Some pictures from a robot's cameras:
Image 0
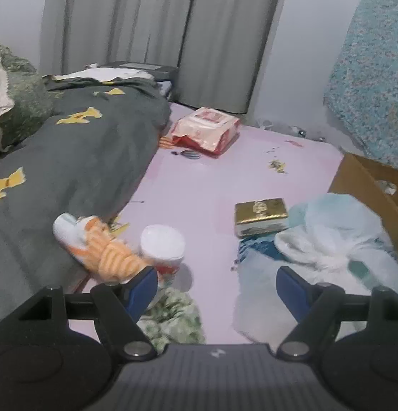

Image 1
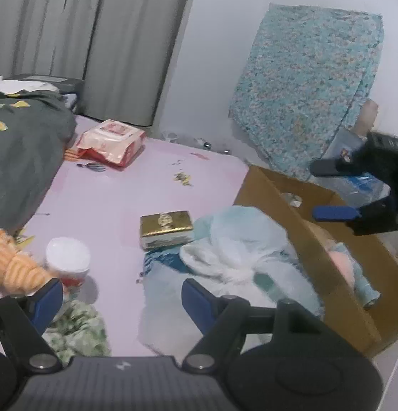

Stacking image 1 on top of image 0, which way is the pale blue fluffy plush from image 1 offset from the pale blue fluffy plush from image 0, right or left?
left
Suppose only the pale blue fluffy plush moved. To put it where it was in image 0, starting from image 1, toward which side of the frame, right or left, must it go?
right
